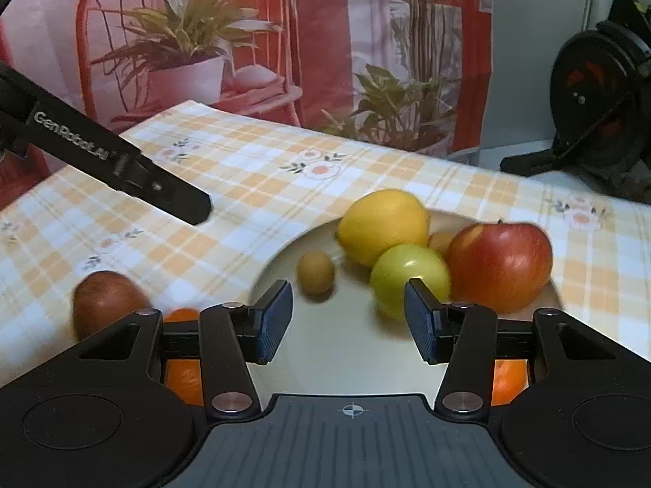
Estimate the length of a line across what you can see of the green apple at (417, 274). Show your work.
Real size ≈ 4.5 cm
Edges: (374, 294), (444, 262)
Size in pixels = √((444 - 374)² + (294 - 262)²) = 77 px
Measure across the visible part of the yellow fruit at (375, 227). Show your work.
Real size ≈ 6.3 cm
Edges: (339, 242), (426, 208)
Size in pixels = √((426 - 339)² + (242 - 208)²) = 93 px
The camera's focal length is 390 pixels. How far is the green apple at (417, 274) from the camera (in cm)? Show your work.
Depth = focal length × real size / size in pixels = 390 × 4.5 / 77 = 22.8 cm
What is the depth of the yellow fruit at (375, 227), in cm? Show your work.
Depth = focal length × real size / size in pixels = 390 × 6.3 / 93 = 26.4 cm
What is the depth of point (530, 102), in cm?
137.2
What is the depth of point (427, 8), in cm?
77.9
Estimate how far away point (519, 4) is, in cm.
115.3
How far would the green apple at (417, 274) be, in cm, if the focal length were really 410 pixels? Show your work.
Depth = focal length × real size / size in pixels = 410 × 4.5 / 77 = 24.0 cm
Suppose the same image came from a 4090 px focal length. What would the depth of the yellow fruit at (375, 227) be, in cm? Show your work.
Depth = focal length × real size / size in pixels = 4090 × 6.3 / 93 = 277.1 cm
